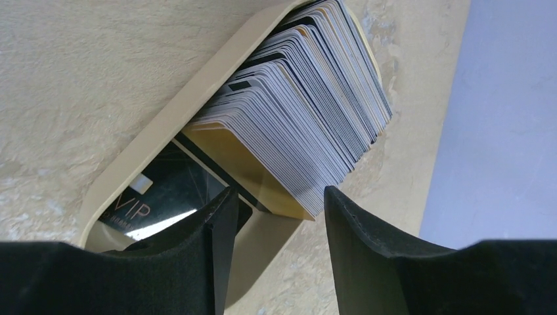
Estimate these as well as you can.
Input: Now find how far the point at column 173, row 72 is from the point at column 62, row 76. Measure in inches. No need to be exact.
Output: 2 inches
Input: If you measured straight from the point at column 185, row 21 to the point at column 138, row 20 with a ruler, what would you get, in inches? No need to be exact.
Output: 1 inch
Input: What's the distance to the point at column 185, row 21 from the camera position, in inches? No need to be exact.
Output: 6 inches
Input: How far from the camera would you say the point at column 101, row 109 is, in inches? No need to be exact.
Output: 5 inches
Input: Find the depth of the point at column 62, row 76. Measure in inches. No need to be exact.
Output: 5 inches
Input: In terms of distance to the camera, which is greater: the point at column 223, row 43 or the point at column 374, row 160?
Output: the point at column 374, row 160
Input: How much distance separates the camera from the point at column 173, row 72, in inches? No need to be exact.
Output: 6 inches
